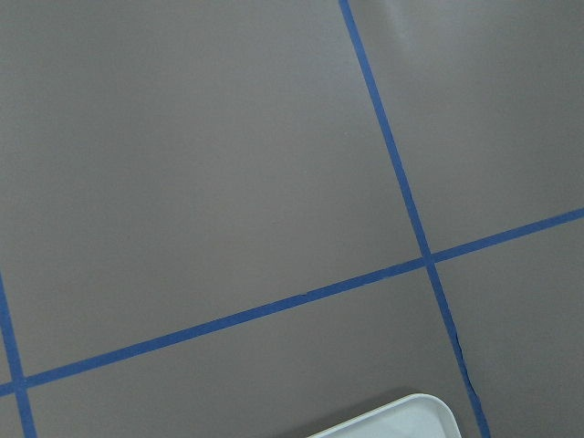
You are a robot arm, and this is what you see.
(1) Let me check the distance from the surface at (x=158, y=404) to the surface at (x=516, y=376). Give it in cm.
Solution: The surface at (x=158, y=404) and the surface at (x=516, y=376) are 35.1 centimetres apart.
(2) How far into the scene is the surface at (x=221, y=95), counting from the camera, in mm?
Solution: The estimated depth of the surface at (x=221, y=95) from the camera is 435 millimetres.
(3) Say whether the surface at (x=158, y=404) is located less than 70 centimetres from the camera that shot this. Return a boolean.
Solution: True
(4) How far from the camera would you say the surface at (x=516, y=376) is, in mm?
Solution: From where the picture was taken, the surface at (x=516, y=376) is about 428 millimetres away.
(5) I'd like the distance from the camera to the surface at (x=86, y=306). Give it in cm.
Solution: The surface at (x=86, y=306) appears at a camera distance of 39.0 centimetres.
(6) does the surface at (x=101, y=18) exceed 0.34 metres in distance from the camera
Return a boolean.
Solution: True
